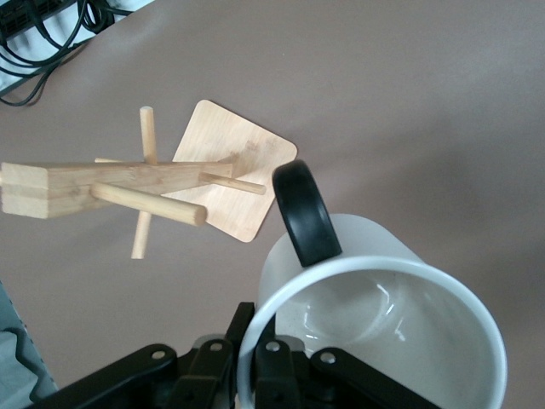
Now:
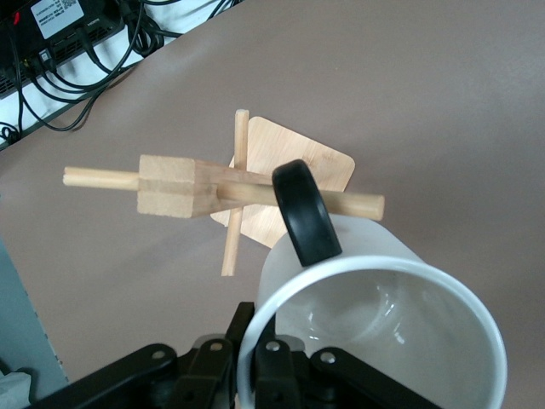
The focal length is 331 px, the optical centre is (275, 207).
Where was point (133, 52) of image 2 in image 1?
[83, 29]
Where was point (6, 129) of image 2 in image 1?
out of view
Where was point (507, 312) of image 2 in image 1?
hidden
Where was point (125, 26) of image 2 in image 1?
[76, 1]
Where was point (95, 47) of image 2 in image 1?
[46, 20]
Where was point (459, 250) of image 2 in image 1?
hidden
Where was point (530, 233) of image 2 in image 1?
[457, 223]
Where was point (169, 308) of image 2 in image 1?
[124, 280]
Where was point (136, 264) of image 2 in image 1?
[93, 238]
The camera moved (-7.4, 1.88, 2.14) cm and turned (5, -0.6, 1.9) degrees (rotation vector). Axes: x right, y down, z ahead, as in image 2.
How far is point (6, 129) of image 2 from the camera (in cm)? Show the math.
Match in image 1: out of view, so can't triangulate
Depth ≈ 53.0 cm
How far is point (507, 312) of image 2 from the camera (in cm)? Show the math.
Match in image 1: hidden, so can't triangulate
Depth ≈ 43.3 cm
